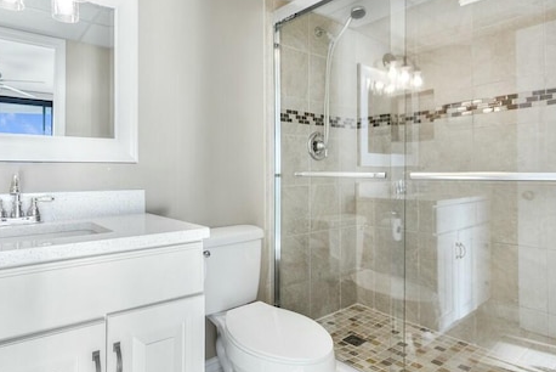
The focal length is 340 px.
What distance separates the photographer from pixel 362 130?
218 centimetres

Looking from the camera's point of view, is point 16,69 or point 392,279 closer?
point 16,69

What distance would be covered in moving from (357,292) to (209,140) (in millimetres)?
1318

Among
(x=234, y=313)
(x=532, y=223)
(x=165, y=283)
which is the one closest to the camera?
(x=165, y=283)

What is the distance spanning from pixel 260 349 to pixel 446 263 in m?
1.32

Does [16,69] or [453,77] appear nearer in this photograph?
[16,69]

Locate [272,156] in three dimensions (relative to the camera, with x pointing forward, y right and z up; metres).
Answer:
(2.05, -0.04, 0.18)

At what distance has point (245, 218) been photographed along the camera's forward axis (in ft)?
6.32

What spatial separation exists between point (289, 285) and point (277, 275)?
99mm

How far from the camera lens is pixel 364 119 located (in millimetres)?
2190

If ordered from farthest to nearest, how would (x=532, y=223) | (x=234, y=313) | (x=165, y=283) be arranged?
1. (x=532, y=223)
2. (x=234, y=313)
3. (x=165, y=283)

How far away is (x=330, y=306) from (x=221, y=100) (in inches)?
55.7

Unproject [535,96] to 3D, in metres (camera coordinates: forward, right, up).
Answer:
(1.88, 1.28, 0.46)

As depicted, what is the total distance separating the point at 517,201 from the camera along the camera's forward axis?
194cm

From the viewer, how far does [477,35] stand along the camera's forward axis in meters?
2.04

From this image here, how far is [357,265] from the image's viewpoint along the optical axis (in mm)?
2242

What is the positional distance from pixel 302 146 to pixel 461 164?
35.3 inches

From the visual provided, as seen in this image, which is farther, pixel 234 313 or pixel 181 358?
pixel 234 313

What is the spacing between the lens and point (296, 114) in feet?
6.89

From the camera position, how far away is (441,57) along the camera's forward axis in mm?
2077

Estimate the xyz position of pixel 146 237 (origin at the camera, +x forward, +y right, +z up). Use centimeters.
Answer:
(98, -39, -15)

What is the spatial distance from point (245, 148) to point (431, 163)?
1.08 meters

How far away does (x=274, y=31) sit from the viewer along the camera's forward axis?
6.71 feet
